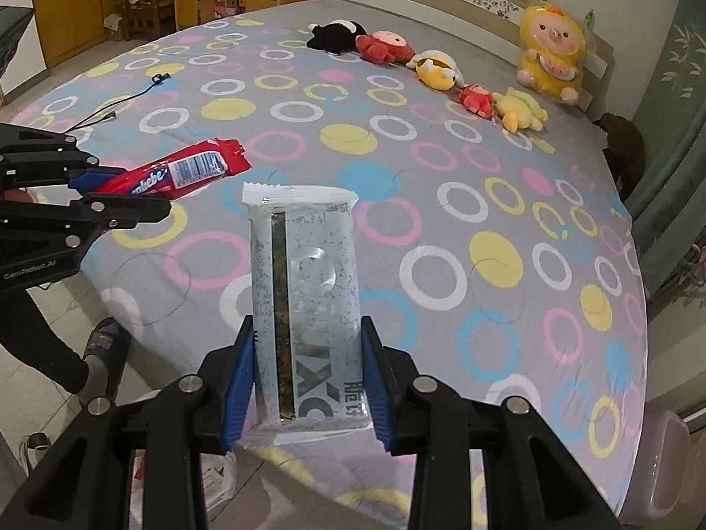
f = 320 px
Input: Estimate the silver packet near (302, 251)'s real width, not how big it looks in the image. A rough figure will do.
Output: Looks like 4 centimetres.
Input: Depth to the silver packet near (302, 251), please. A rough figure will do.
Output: The depth is 12 centimetres.
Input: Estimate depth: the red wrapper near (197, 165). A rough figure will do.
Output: I'd say 17 centimetres.
